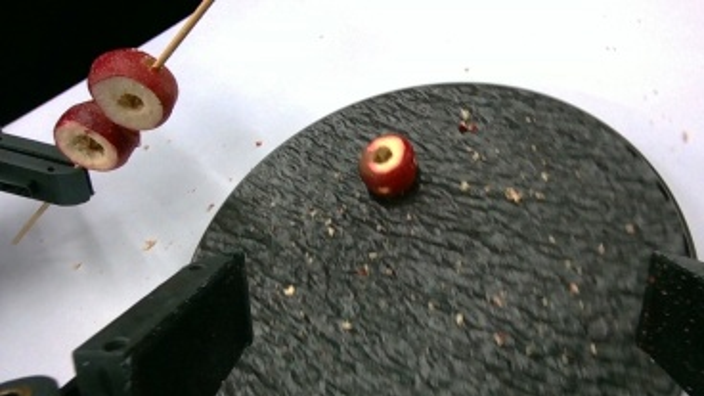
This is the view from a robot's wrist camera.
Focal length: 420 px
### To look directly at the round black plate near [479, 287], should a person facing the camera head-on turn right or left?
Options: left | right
left

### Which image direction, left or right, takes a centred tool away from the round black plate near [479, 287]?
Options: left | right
left

